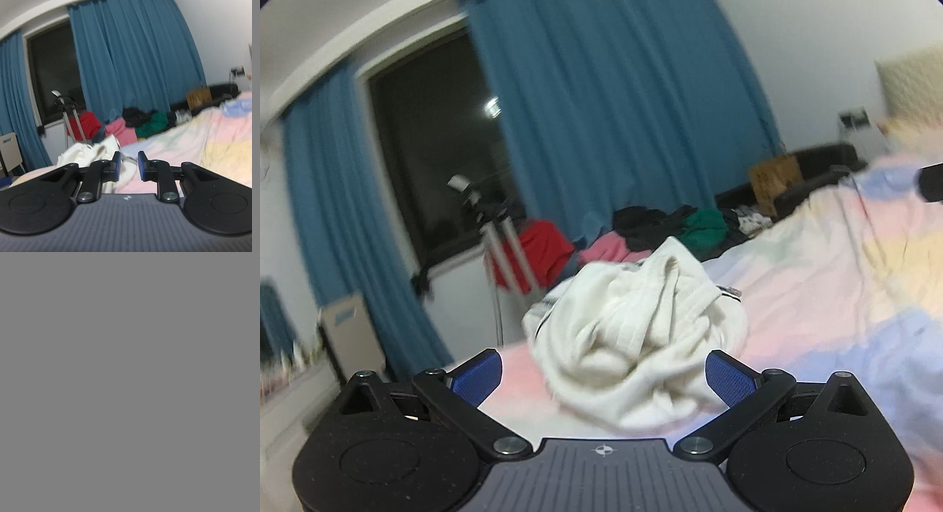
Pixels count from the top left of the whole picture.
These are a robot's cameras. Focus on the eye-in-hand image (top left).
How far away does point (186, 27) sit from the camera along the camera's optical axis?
5.163ft

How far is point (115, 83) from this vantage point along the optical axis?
173.2cm

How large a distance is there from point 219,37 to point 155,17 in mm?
920

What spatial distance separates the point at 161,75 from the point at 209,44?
77.2 cm

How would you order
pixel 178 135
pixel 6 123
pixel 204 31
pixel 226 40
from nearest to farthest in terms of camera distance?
pixel 178 135
pixel 226 40
pixel 204 31
pixel 6 123

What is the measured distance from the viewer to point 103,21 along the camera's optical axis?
154.9cm

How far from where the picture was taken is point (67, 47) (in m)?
1.70

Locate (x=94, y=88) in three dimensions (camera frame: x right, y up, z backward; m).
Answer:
(-0.390, 0.461, -1.723)

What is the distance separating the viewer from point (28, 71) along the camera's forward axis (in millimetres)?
1693

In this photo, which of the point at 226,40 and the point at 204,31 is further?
the point at 204,31

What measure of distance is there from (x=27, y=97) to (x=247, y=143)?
2254 mm

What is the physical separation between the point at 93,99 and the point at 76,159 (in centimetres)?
135.0

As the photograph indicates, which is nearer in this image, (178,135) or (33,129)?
(178,135)

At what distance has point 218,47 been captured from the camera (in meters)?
1.22

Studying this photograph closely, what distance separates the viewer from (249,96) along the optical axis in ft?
2.31

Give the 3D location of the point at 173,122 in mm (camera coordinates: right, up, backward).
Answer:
(455, 37, -1331)

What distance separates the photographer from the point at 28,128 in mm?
1665
